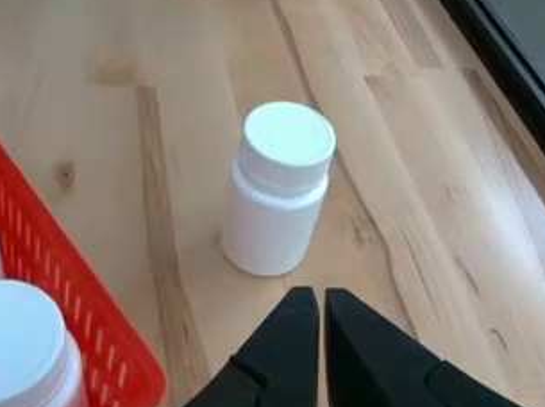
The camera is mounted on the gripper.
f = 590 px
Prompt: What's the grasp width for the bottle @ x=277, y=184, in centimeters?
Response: The bottle @ x=277, y=184: about 3.7 cm.

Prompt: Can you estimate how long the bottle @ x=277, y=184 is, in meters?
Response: It's 0.076 m long.

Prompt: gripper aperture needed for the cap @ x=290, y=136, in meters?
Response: It measures about 0.032 m.

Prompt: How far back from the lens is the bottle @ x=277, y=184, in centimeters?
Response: It's about 21.9 cm away.

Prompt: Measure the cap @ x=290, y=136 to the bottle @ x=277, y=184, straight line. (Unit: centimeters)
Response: 1.9 cm or so.

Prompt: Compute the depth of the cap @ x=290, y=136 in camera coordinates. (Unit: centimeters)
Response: Around 21.9 cm.

